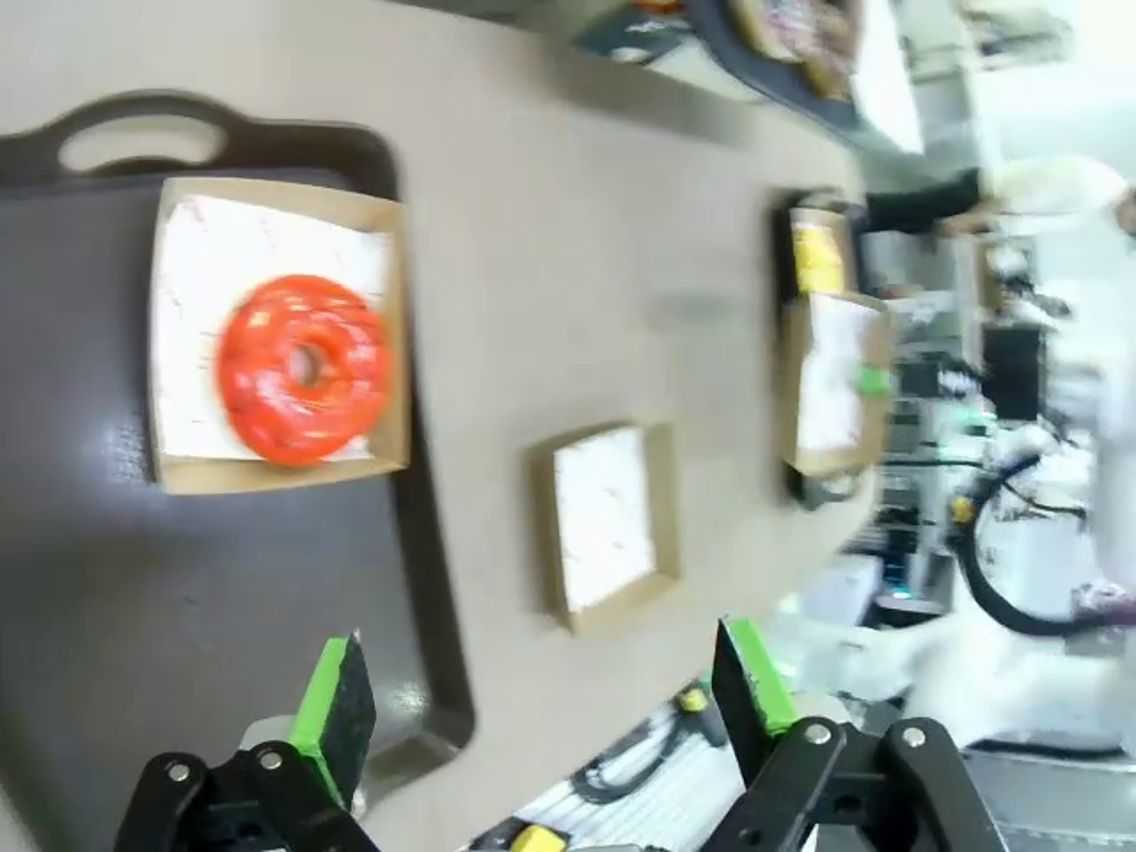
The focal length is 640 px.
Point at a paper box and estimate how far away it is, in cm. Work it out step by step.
Pixel: (606, 478)
Edge pixels: (600, 426), (619, 622)
Size in pixels = sqrt((619 - 600)^2 + (622 - 426)^2) = 197 px
Actual size: about 15.7 cm
Depth = focal length * actual size / size in pixels = 640 * 15.7 / 197 = 51.0 cm
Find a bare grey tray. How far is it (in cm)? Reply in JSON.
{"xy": [167, 622], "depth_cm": 27.8}
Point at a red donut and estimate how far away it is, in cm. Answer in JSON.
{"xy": [302, 355], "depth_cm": 30.0}
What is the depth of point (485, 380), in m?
0.426
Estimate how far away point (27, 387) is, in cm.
22.7
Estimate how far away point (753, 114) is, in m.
0.690
